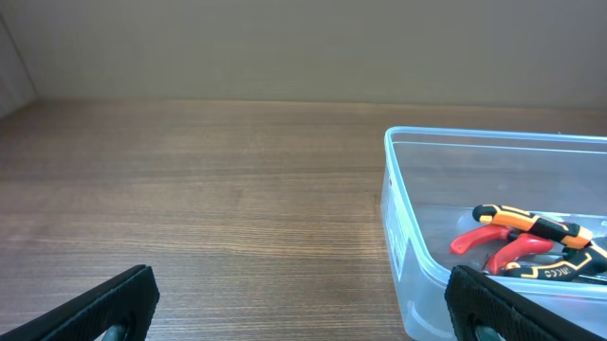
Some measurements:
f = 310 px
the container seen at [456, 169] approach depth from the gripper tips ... 227mm
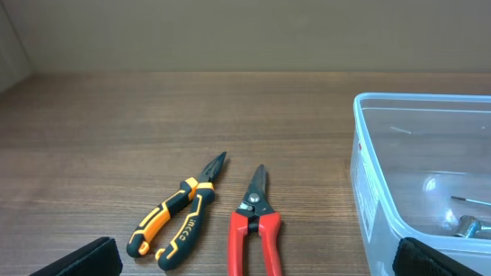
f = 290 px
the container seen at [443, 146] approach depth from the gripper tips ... 222mm
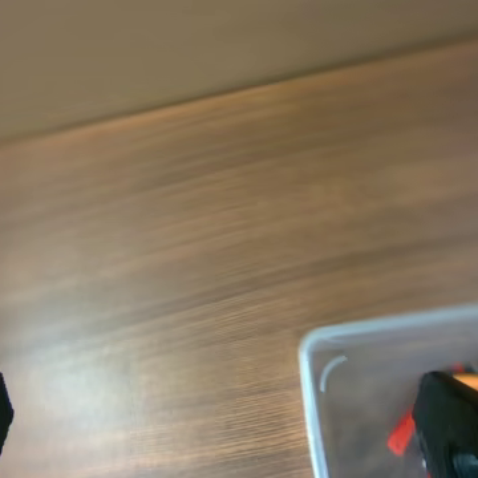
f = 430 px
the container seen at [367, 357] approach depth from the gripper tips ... 236mm
